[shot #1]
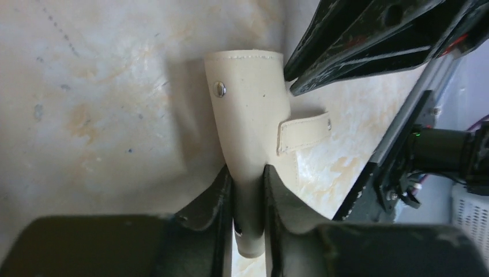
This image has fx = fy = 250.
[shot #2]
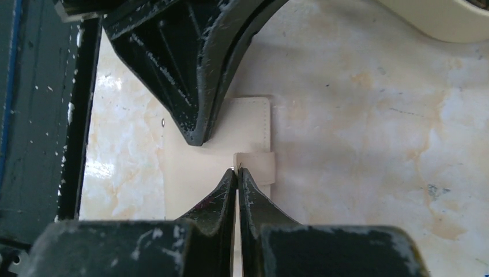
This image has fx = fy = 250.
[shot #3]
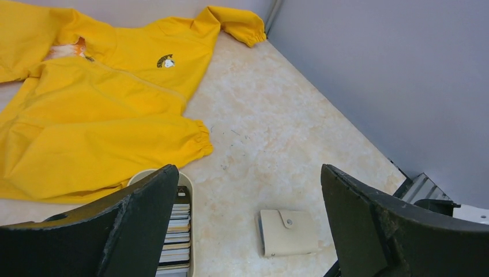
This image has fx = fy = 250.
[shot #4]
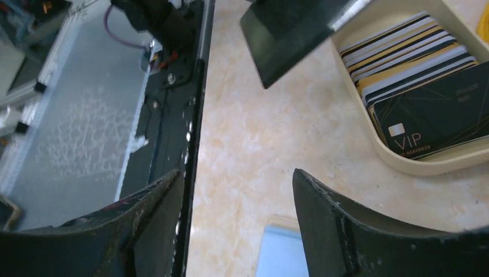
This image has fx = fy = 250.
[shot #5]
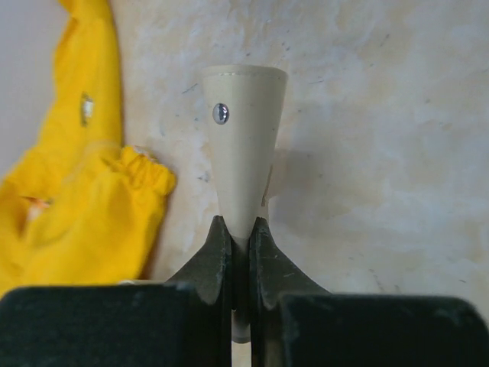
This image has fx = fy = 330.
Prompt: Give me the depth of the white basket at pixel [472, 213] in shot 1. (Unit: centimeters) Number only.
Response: 56.7

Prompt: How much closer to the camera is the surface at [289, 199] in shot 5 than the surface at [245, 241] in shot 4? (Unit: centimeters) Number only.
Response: 4.1

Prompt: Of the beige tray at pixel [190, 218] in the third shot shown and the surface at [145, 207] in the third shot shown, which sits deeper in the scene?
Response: beige tray at pixel [190, 218] in the third shot shown

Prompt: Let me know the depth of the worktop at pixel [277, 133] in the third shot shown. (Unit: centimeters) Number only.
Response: 62.0

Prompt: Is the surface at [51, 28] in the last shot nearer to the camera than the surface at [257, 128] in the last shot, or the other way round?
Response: surface at [257, 128] in the last shot

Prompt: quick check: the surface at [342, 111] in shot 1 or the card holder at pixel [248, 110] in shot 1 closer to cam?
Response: card holder at pixel [248, 110] in shot 1

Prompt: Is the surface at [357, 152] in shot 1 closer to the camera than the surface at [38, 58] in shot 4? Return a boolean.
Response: True

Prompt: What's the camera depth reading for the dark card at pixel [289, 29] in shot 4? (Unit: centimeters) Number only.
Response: 13.8

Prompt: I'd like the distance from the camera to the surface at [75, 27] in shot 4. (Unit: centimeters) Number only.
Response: 75.8

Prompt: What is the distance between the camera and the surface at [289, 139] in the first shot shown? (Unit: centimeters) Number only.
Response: 16.1

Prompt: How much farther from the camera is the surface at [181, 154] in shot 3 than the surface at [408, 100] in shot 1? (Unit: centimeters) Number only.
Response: 12.9

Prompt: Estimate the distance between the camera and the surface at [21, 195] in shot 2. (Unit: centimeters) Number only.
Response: 22.0

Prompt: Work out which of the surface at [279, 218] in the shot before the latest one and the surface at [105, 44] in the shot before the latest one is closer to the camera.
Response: surface at [279, 218] in the shot before the latest one

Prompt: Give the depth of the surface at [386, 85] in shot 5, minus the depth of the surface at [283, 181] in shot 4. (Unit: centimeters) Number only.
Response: -8.1

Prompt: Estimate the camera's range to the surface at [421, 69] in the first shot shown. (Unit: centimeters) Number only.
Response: 35.5

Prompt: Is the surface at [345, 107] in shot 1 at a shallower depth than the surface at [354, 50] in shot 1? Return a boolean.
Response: False

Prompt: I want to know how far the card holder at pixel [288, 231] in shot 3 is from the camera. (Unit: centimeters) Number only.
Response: 44.5

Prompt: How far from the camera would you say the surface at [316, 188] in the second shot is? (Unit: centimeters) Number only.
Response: 17.8

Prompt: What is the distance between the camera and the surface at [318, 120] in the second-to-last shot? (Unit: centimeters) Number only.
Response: 28.1

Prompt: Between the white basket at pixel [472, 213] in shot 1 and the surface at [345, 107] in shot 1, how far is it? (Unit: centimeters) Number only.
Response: 57.4

